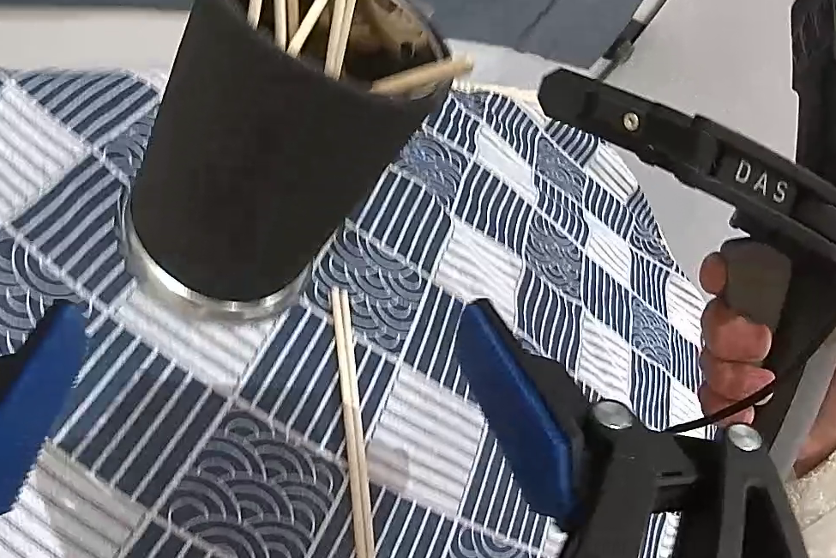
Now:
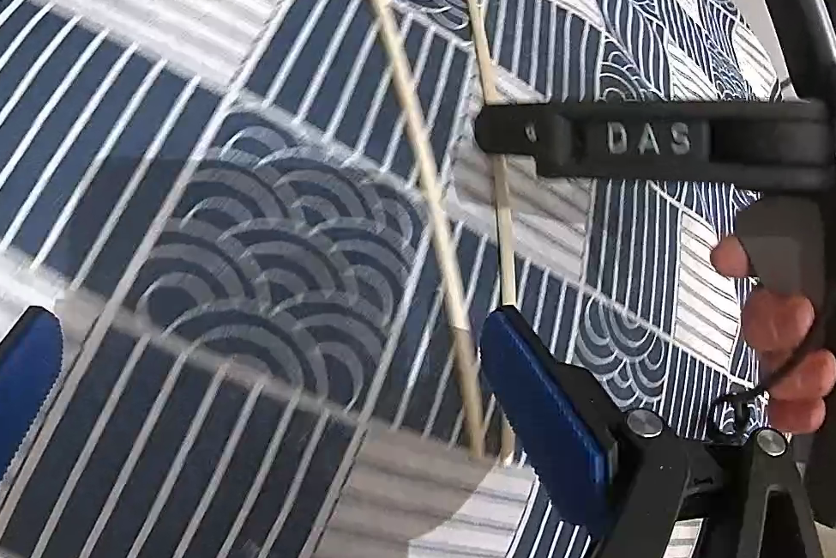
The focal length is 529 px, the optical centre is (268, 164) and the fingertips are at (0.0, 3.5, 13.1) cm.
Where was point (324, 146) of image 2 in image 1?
[285, 433]
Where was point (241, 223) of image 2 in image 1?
[231, 474]
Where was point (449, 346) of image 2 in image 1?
[351, 550]
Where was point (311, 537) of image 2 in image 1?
out of view
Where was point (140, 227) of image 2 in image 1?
[173, 470]
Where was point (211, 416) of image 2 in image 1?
out of view
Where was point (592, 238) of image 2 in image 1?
[472, 487]
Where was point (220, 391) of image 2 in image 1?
out of view
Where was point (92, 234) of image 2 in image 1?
[144, 471]
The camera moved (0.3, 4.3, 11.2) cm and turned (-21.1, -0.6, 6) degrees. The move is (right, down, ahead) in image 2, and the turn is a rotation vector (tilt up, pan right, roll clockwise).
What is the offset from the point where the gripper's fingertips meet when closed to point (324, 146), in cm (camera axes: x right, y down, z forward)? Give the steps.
Match in image 1: (285, 433)
Lens distortion: too large to triangulate
Depth by eye: about 16.4 cm
Right of the camera = (x - centre x) * depth / focal length = (324 - 268) * 16.4 / 529 = 1.7 cm
Down from the camera = (y - centre y) * depth / focal length = (146 - 164) * 16.4 / 529 = -0.6 cm
Offset = (right, down, depth) - fingertips = (1.7, -0.6, 16.4) - (0.0, 3.5, 13.1) = (1.7, -4.1, 3.3) cm
Is that point where the fingertips would close? no
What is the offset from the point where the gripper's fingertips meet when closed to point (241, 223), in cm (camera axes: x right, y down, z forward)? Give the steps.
Match in image 1: (231, 474)
Lens distortion: too large to triangulate
Depth by eye: about 14.6 cm
Right of the camera = (x - centre x) * depth / focal length = (241 - 268) * 14.6 / 529 = -0.7 cm
Down from the camera = (y - centre y) * depth / focal length = (223 - 164) * 14.6 / 529 = 1.6 cm
Offset = (right, down, depth) - fingertips = (-0.7, 1.6, 14.6) - (0.0, 3.5, 13.1) = (-0.7, -1.9, 1.5) cm
Is that point where the fingertips would close? no
